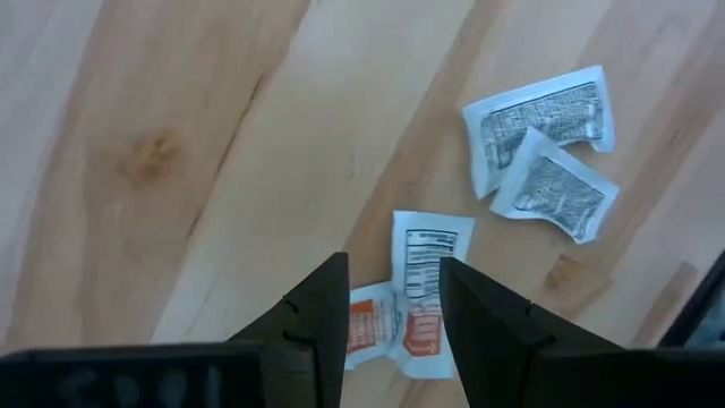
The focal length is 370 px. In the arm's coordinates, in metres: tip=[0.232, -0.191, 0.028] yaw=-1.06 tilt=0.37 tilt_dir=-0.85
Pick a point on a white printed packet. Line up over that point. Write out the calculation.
White printed packet: pixel (560, 105)
Going straight down, the gripper lands at: (364, 238)
Offset right in the picture ≈ 0.070 m
Offset up in the picture ≈ 0.048 m
Picture right, in the arm's axes = (cos(yaw), sin(yaw)) = (cos(-1.06), sin(-1.06)) = (0.489, -0.872)
Picture up, in the arm's axes = (-sin(yaw), cos(yaw)) = (0.872, 0.489)
Move = offset right × picture right + offset up × picture up = 0.070 × (0.489, -0.872) + 0.048 × (0.872, 0.489) = (0.076, -0.038) m
Goal = tip + move = (0.232, -0.191) + (0.076, -0.038) = (0.308, -0.229) m
Distance to move = √(0.076² + (-0.038)²) = 0.085 m
Lined up before the move (within 0.02 m)? 0.085 ≥ 0.02, so no
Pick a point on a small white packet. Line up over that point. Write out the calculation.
Small white packet: pixel (555, 192)
Going straight down, the gripper lands at: (364, 238)
Offset right in the picture ≈ 0.074 m
Offset up in the picture ≈ 0.015 m
Picture right, in the arm's axes = (cos(yaw), sin(yaw)) = (cos(-1.06), sin(-1.06)) = (0.489, -0.872)
Picture up, in the arm's axes = (-sin(yaw), cos(yaw)) = (0.872, 0.489)
Move = offset right × picture right + offset up × picture up = 0.074 × (0.489, -0.872) + 0.015 × (0.872, 0.489) = (0.049, -0.057) m
Goal = tip + move = (0.232, -0.191) + (0.049, -0.057) = (0.281, -0.248) m
Distance to move = √(0.049² + (-0.057)²) = 0.075 m
Lined up before the move (within 0.02 m)? 0.075 ≥ 0.02, so no
